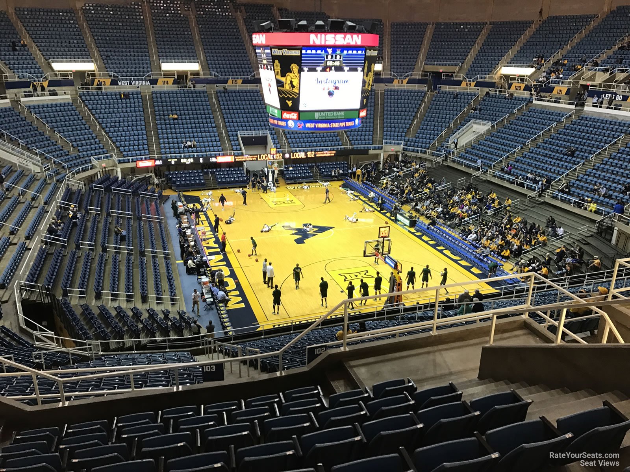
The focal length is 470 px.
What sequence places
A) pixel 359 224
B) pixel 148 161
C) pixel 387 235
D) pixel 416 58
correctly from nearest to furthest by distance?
pixel 387 235
pixel 359 224
pixel 148 161
pixel 416 58

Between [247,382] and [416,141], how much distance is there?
1355 inches

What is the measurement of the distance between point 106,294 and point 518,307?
47.2ft

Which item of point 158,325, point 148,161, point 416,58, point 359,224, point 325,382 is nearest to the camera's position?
point 325,382

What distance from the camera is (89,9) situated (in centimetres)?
4184

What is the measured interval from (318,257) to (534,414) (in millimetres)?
18008

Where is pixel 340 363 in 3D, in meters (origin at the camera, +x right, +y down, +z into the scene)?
(0.40, 2.03, 7.46)

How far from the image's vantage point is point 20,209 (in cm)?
2089

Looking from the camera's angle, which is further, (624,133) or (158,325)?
(624,133)

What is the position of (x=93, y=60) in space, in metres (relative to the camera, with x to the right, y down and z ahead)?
(-18.35, -14.56, 38.94)

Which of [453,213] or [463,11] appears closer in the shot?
[453,213]

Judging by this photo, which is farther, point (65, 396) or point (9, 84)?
point (9, 84)

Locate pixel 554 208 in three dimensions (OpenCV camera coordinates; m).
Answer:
(13.05, -1.49, 25.59)

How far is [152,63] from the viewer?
136 ft

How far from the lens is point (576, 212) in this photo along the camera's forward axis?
79.6 feet

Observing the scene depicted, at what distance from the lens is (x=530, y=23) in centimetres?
4278

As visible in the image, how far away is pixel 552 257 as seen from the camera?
70.3ft

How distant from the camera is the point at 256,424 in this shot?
5.54 meters

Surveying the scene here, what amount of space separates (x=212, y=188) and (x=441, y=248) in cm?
1838

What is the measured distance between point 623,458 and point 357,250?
1975 cm

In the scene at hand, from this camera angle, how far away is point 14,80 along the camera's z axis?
31.9 meters

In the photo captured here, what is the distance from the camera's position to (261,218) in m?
28.8

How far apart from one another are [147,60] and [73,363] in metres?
35.6
